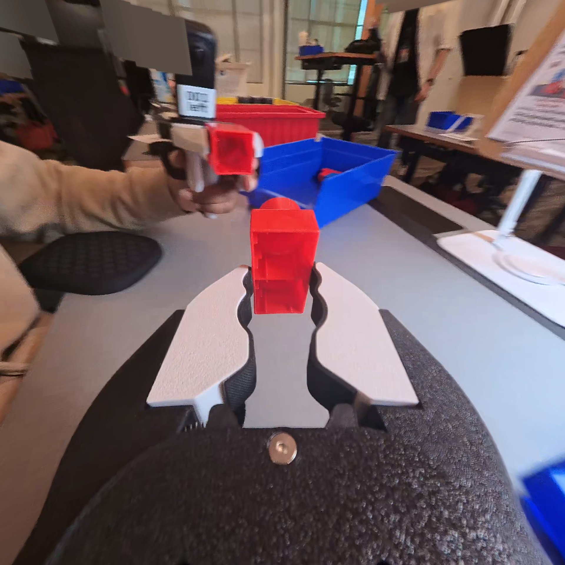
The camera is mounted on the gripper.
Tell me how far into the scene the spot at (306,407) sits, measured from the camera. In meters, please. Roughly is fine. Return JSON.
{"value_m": 0.21}
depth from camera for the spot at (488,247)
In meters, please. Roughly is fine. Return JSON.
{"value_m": 0.43}
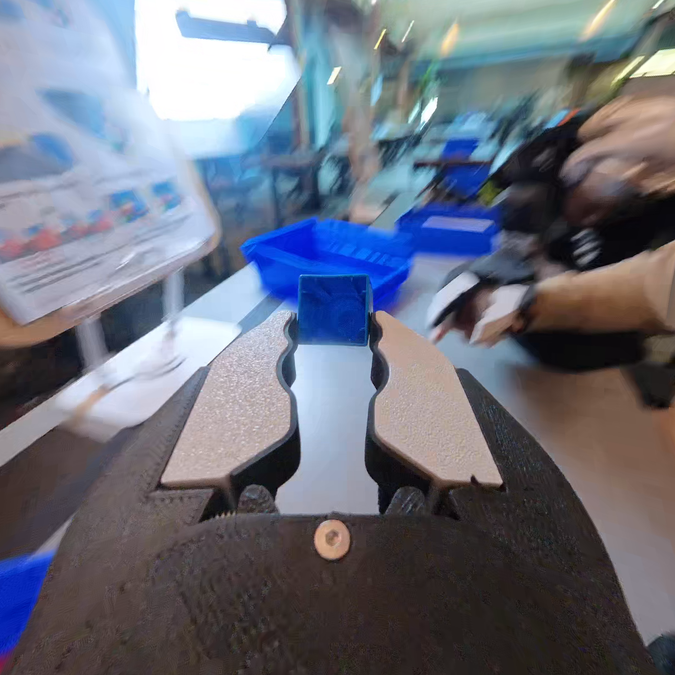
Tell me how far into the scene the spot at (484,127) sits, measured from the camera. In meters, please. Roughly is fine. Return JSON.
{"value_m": 4.21}
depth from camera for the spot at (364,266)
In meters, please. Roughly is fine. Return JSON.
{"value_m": 0.70}
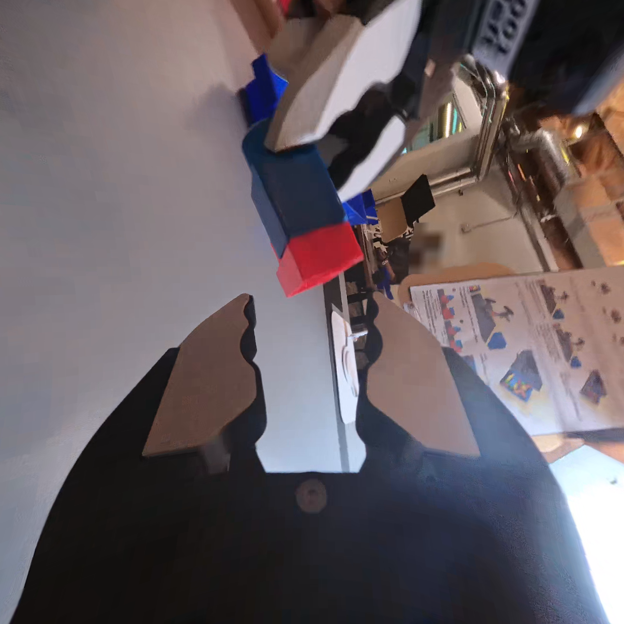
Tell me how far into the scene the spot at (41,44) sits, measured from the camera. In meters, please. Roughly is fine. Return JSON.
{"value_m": 0.14}
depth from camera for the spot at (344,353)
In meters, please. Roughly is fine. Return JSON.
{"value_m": 0.56}
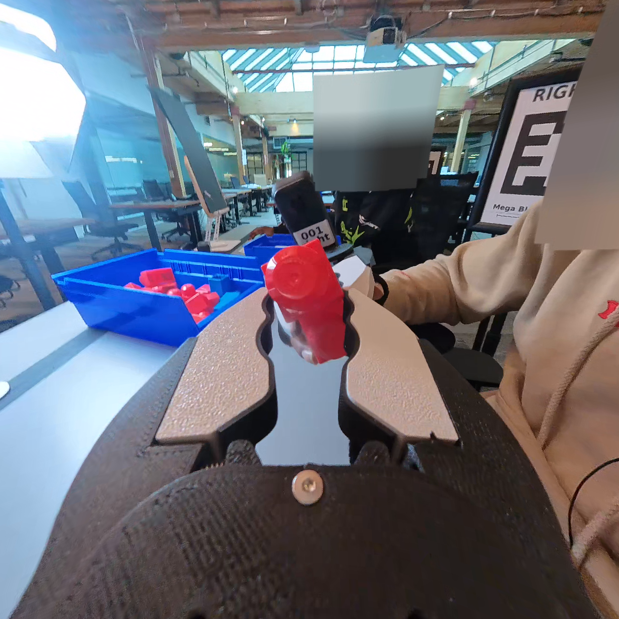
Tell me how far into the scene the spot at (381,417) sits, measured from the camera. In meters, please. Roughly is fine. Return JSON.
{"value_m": 0.07}
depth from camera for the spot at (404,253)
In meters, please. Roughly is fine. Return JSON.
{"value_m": 1.20}
